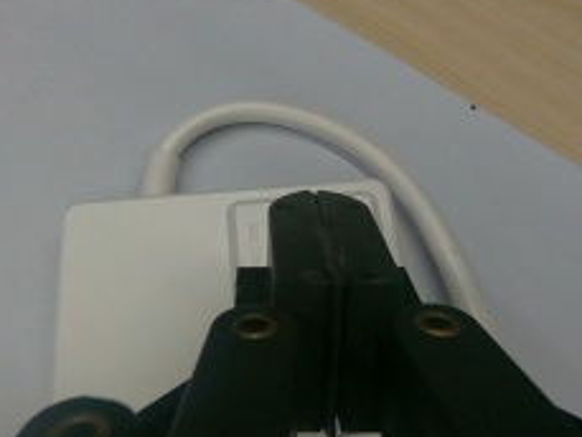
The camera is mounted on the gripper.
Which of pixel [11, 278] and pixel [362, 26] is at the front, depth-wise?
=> Pixel [11, 278]
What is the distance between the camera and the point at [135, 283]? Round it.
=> About 13 centimeters
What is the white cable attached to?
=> The white cable is attached to the top edge of a flat white device.
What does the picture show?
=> A black gripper is over a flat white device with a thick white cable, on a pale grey surface with light wood at the upper right.
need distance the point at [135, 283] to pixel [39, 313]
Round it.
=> About 4 centimeters
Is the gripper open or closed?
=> The gripper is closed, with its two jaws pressed together.
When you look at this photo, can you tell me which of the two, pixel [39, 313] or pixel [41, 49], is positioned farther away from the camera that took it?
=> Pixel [41, 49]
